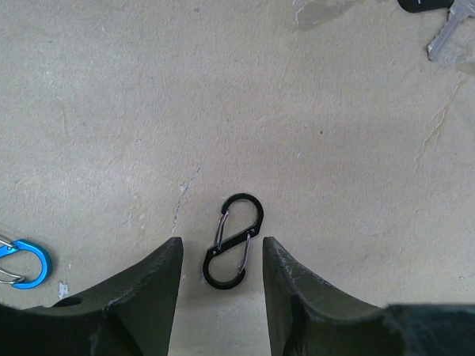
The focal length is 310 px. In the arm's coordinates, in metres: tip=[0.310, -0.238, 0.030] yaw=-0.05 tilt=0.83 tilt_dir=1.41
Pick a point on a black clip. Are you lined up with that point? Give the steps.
Black clip: pixel (222, 245)
Spot straight below the gripper: (220, 239)
Gap right in the image ≈ 0.000 m
Gap up in the image ≈ -0.003 m
Image right, in the arm's axes = (cos(yaw), sin(yaw)) = (cos(-0.05), sin(-0.05)) = (0.999, -0.050)
Image up, in the arm's axes = (-sin(yaw), cos(yaw)) = (0.050, 0.999)
Move = gap right · image right + gap up · image up = 0.000 · (0.999, -0.050) + (-0.003) · (0.050, 0.999) = (0.000, -0.003) m
Goal = tip + move = (0.310, -0.238) + (0.000, -0.003) = (0.310, -0.241) m
Distance to move = √(0.000² + (-0.003)²) = 0.003 m
Lined up (within 0.02 m)? 0.003 < 0.02, so yes
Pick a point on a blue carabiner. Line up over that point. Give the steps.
Blue carabiner: pixel (21, 244)
Spot straight below the gripper: (220, 239)
Gap right in the image ≈ -0.095 m
Gap up in the image ≈ -0.001 m
Image right, in the arm's axes = (cos(yaw), sin(yaw)) = (cos(-0.05), sin(-0.05)) = (0.999, -0.050)
Image up, in the arm's axes = (-sin(yaw), cos(yaw)) = (0.050, 0.999)
Move = gap right · image right + gap up · image up = -0.095 · (0.999, -0.050) + (-0.001) · (0.050, 0.999) = (-0.095, 0.004) m
Goal = tip + move = (0.310, -0.238) + (-0.095, 0.004) = (0.215, -0.234) m
Distance to move = √((-0.095)² + 0.004²) = 0.095 m
Lined up already (within 0.02 m)? 0.095 ≥ 0.02, so no
